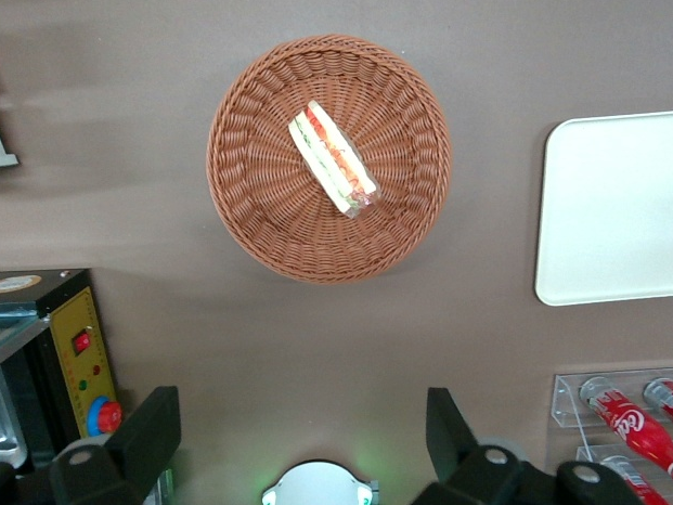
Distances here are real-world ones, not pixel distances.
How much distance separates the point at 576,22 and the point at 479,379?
51.3 centimetres

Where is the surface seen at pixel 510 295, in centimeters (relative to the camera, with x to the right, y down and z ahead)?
(26.0, 6.4, 62.3)

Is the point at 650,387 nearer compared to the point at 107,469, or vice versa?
the point at 107,469

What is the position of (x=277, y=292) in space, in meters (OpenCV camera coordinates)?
(-0.085, 0.058, 0.612)

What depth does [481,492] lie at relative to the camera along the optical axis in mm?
88

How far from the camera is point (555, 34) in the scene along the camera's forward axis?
51.8cm

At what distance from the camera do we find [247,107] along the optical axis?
1.654ft

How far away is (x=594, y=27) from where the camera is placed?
51.7 centimetres

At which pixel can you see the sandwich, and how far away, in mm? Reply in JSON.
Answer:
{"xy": [333, 158], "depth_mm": 462}

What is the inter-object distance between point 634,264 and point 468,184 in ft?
0.93

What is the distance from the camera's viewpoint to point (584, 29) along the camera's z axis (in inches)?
20.35

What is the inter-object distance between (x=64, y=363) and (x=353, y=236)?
0.41m

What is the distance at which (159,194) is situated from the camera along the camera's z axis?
0.56 metres

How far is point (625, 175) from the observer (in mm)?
571

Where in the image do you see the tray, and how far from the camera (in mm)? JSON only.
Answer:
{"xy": [613, 208], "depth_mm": 585}

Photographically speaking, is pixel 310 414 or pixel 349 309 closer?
pixel 349 309

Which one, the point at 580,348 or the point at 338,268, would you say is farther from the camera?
the point at 580,348

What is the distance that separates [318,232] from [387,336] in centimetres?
19.7

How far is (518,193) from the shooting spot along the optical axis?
22.71 inches
